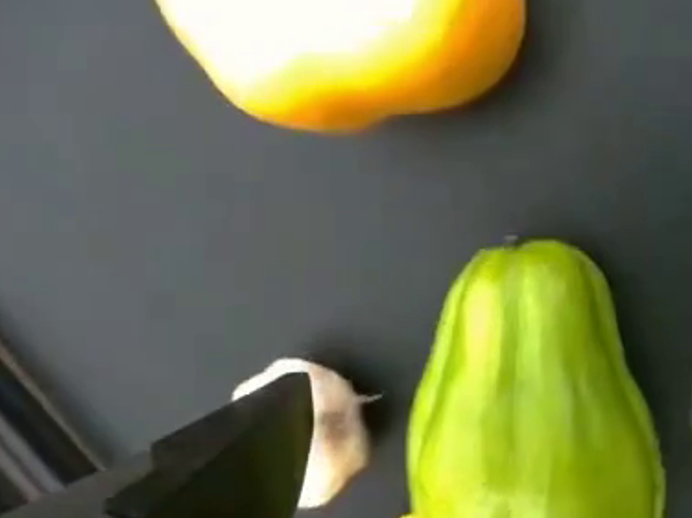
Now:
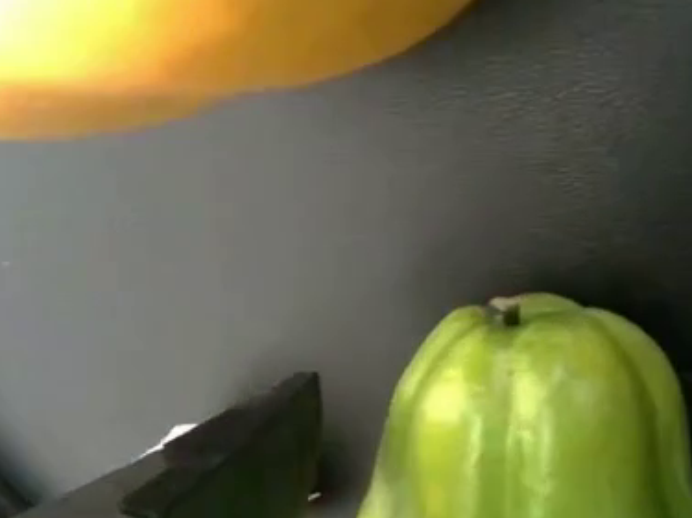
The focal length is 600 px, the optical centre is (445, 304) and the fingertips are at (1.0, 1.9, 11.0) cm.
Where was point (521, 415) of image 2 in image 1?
[523, 299]
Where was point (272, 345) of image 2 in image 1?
[336, 311]
